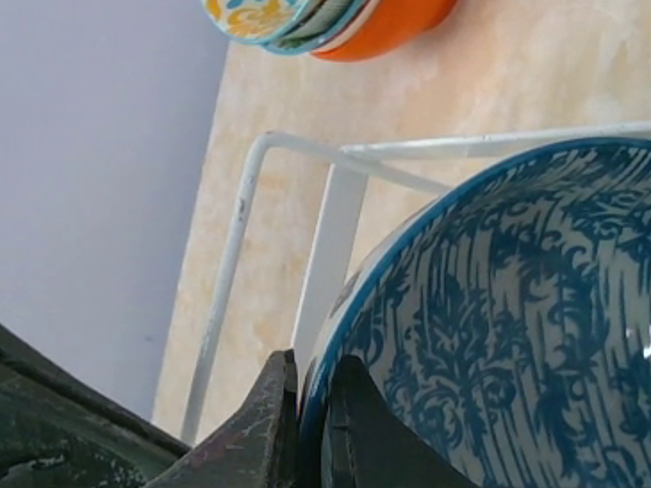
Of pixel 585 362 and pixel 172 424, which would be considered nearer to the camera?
pixel 585 362

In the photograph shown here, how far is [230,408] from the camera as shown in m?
0.520

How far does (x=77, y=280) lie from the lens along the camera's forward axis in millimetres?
690

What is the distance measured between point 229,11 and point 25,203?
0.390 metres

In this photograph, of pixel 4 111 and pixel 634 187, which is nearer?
pixel 634 187

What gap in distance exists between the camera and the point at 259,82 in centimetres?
58.8

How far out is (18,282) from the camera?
26.19 inches

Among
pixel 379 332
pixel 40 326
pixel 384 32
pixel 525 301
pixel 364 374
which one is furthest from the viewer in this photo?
pixel 40 326

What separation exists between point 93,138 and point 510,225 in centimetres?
59.2

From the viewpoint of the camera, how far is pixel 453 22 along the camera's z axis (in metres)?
0.370

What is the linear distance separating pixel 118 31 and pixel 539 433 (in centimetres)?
62.1

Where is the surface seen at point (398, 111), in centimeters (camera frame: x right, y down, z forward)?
(4.2, -7.5, 40.0)

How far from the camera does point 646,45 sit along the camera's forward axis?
0.263m

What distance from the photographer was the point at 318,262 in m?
0.227

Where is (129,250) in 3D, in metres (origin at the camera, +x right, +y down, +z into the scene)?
(-0.198, 0.007, 0.710)

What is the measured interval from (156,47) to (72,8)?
8.3 cm

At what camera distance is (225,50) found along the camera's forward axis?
0.733 metres

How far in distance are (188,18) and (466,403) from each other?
62.8cm

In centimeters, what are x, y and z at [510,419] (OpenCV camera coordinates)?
(4.7, 4.5, 17.5)

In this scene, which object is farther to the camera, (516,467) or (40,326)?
(40,326)

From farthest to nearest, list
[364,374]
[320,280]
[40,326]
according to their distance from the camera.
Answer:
[40,326]
[320,280]
[364,374]

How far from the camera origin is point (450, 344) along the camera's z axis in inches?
6.60

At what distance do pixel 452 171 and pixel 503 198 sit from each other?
191mm
